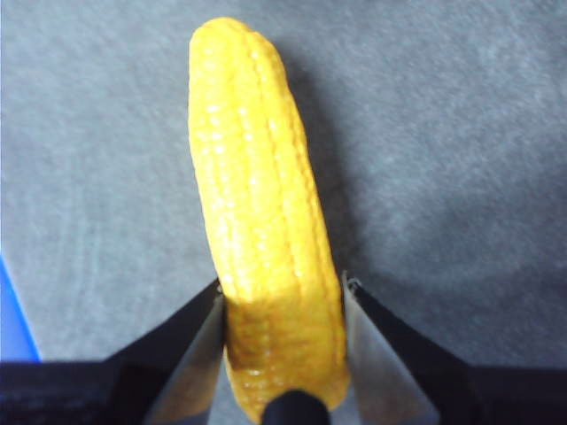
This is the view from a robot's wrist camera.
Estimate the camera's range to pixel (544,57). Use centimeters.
Roughly 13.9 centimeters
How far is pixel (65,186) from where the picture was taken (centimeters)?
Roughly 16.5 centimeters
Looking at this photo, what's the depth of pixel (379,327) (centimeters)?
Roughly 9.7 centimeters
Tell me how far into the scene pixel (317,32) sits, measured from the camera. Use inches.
Roughly 5.9 inches
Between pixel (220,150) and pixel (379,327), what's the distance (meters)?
Roughly 0.064 meters
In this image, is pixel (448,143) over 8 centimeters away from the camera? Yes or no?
Yes
